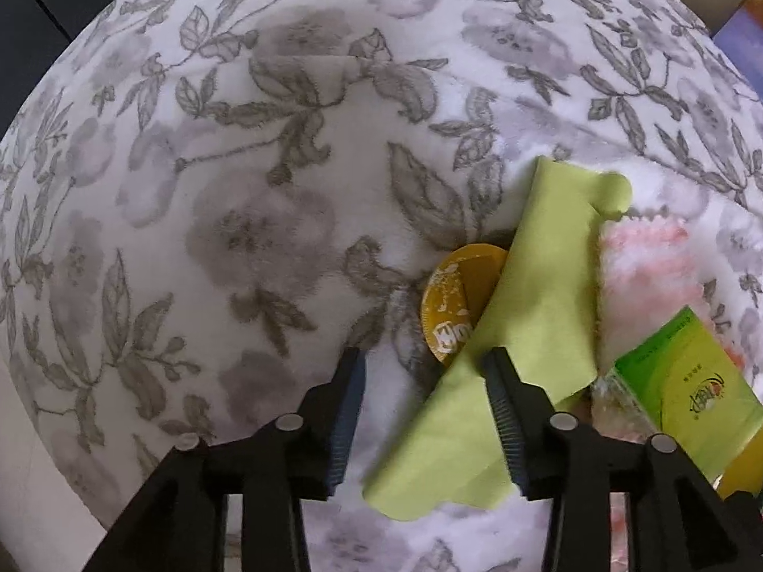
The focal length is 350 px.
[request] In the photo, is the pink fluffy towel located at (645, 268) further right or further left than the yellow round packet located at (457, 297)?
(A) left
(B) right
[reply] B
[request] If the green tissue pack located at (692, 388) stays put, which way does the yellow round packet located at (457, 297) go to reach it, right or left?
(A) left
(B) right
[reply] B
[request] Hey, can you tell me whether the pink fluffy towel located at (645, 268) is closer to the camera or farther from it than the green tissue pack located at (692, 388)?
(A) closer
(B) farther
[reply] B
